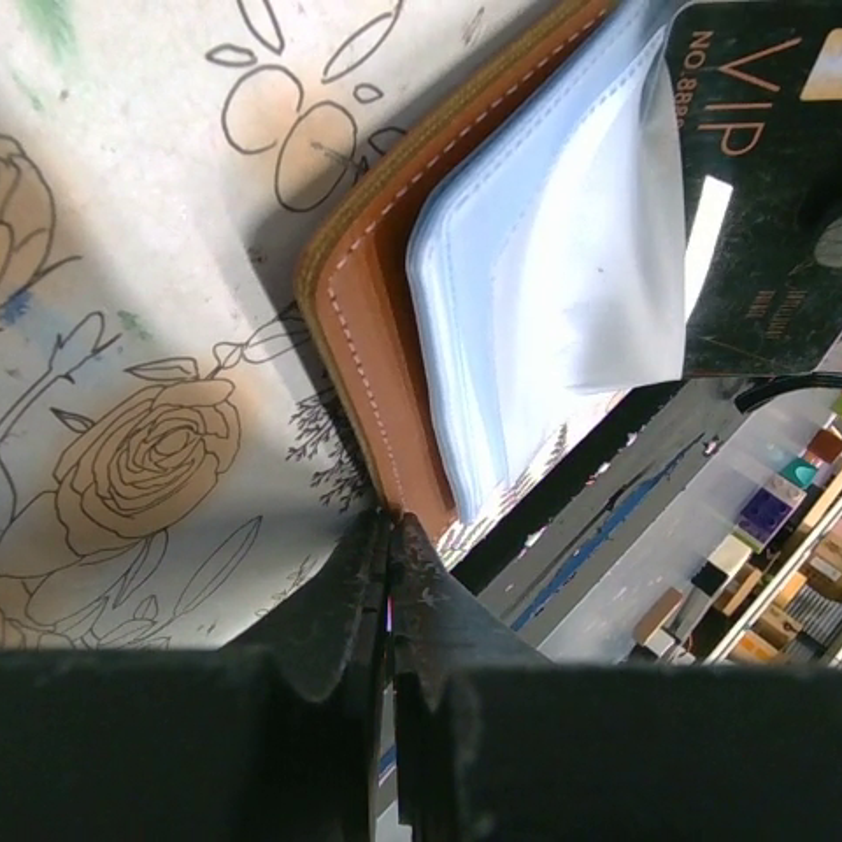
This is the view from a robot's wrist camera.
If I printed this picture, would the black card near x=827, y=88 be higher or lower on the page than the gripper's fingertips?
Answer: higher
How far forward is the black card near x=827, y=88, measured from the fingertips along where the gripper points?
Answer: 3.3 cm
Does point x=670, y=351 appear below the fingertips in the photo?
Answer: no
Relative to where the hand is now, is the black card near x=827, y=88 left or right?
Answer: right
